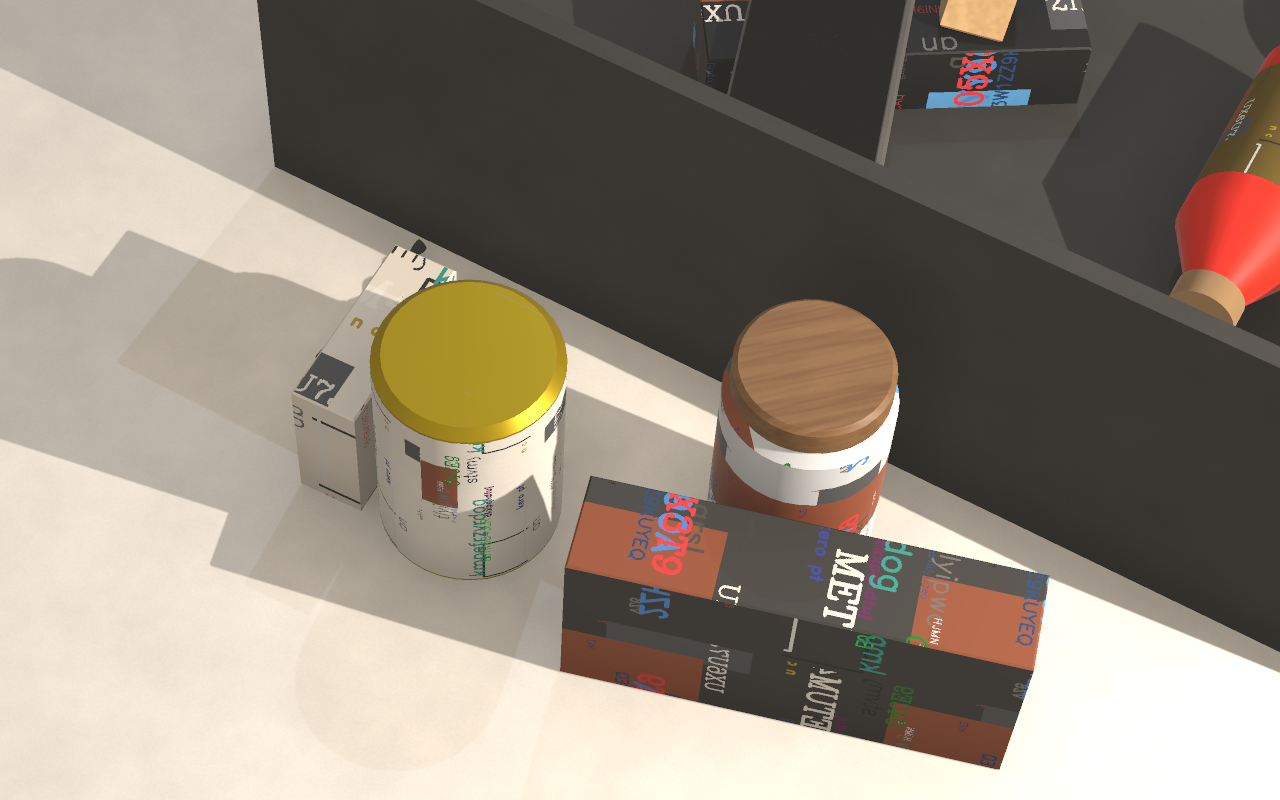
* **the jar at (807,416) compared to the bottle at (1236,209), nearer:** jar
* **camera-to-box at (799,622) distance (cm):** 100.8
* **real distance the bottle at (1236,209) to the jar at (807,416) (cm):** 26.1
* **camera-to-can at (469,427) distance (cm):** 101.3
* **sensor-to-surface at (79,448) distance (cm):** 112.9
